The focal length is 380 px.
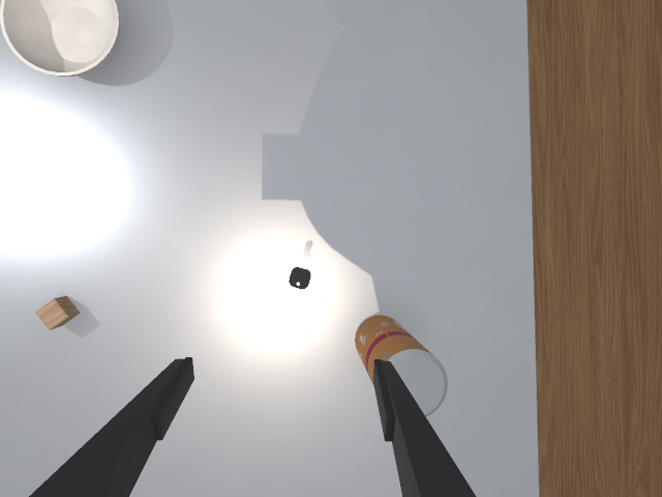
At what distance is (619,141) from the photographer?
118.7cm

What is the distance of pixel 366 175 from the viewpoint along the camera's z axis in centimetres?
40.5

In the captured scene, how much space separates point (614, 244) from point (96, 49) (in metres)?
1.402

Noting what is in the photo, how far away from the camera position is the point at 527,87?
0.415 m

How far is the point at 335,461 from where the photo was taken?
411mm

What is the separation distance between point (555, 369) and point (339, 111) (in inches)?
46.27

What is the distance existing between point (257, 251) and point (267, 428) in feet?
0.619

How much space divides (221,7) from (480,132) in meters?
0.300

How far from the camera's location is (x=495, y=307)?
41.9 centimetres

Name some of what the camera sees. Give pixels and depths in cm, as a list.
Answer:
- bowl (61, 33): 37.7 cm
- can (405, 359): 27.6 cm
- cube (57, 312): 36.6 cm
- key (301, 270): 40.0 cm

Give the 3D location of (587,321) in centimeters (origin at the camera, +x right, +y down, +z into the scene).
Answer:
(80.4, 22.9, 119.5)

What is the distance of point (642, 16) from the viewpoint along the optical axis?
1182 mm

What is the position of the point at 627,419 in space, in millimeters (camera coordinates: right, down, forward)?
(944, 545, 1213)

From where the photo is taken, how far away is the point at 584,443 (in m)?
1.205

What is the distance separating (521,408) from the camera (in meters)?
0.424
